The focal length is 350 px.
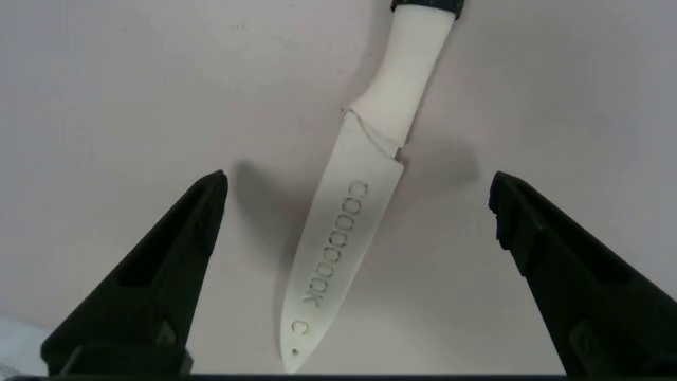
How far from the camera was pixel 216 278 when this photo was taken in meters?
0.150

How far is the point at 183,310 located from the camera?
0.281 ft

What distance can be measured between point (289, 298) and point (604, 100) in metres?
0.150

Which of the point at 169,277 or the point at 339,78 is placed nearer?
the point at 169,277

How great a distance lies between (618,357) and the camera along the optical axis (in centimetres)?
6.6

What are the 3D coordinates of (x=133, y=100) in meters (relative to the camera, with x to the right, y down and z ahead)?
(-0.078, -0.034, 0.131)

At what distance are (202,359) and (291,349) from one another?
0.046 meters

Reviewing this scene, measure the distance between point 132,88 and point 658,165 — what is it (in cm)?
21.4

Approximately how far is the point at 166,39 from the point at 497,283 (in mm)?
168

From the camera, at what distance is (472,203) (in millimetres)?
145

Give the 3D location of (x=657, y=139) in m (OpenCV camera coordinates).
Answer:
(0.131, -0.021, 0.140)

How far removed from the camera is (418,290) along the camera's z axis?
15.4 cm

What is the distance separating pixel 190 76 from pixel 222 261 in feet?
0.250

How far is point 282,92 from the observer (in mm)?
131

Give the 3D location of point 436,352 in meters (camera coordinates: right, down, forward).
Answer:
(0.047, 0.077, 0.163)

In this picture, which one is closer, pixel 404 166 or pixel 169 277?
pixel 169 277

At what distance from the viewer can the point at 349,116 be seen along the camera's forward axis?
125 millimetres

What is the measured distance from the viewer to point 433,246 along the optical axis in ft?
0.489

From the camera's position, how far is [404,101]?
0.412 ft

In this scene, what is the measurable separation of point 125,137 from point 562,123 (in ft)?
0.569
